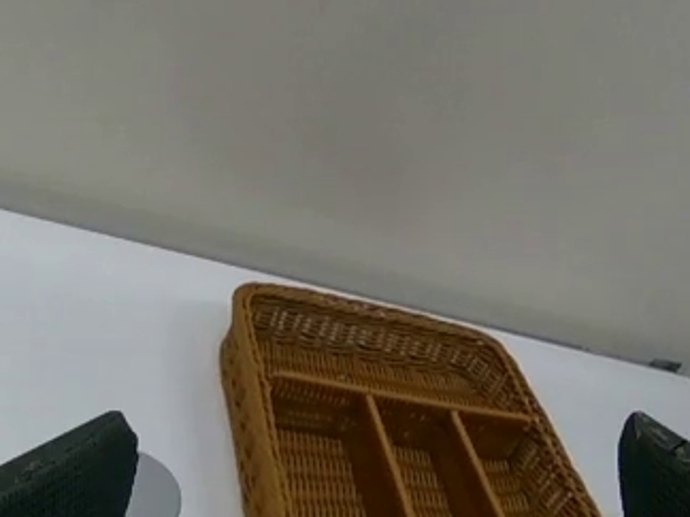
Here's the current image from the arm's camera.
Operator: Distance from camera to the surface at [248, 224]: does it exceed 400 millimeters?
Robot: Yes
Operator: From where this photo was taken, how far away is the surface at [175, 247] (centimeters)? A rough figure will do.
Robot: 89 centimeters
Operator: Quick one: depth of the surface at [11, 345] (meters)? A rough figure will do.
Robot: 0.64 meters
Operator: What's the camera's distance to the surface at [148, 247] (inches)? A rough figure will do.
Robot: 32 inches
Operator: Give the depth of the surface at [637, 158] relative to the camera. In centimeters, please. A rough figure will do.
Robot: 94 centimeters
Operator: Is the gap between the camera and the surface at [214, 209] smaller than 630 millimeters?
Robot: No
